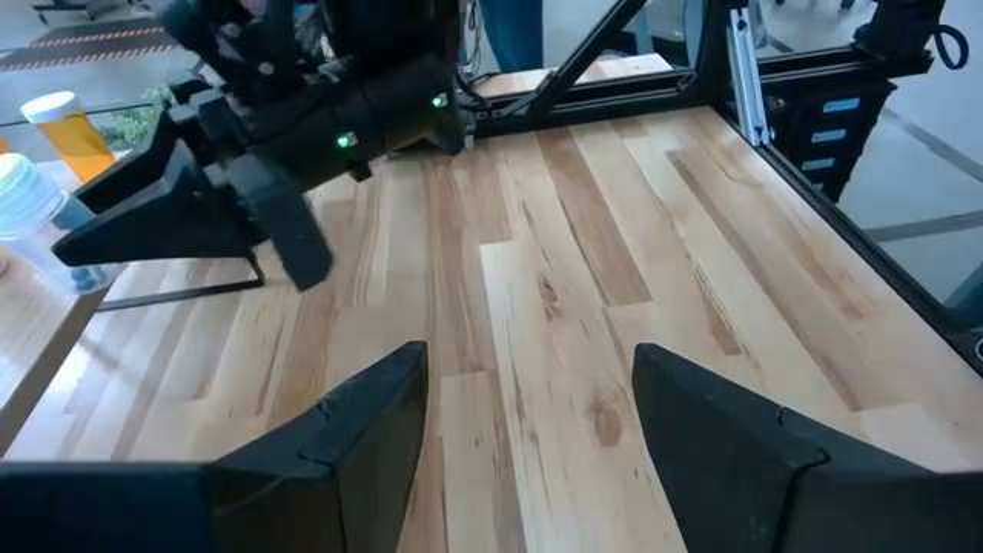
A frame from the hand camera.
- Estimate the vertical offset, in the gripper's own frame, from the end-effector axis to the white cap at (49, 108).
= up by 2.0in
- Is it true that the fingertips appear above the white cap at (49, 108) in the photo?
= no
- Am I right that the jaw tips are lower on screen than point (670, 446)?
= no
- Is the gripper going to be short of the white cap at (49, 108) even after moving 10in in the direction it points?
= no
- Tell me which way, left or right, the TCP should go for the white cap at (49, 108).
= left
